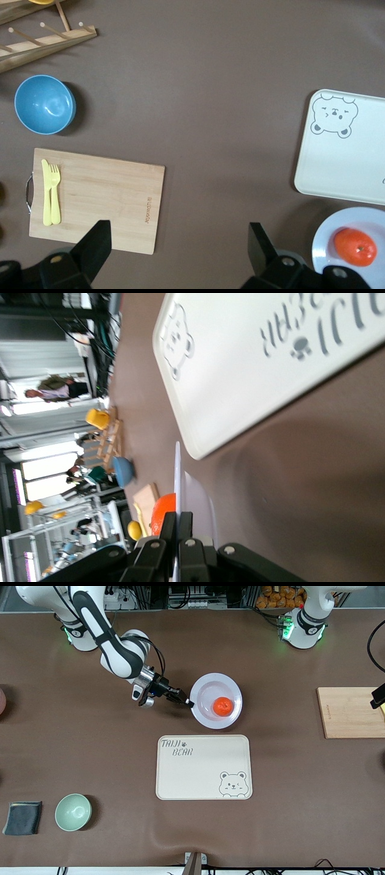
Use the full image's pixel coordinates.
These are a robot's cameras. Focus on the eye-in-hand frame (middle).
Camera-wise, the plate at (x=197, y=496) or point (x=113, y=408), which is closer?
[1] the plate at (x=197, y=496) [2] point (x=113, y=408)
1
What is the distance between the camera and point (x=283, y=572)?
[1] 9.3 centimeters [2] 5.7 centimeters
1
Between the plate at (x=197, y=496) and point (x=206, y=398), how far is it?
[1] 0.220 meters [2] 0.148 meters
2
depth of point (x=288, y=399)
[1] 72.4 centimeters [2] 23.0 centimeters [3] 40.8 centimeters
2
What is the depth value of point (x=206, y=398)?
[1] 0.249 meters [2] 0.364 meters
2
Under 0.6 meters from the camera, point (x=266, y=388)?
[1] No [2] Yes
2
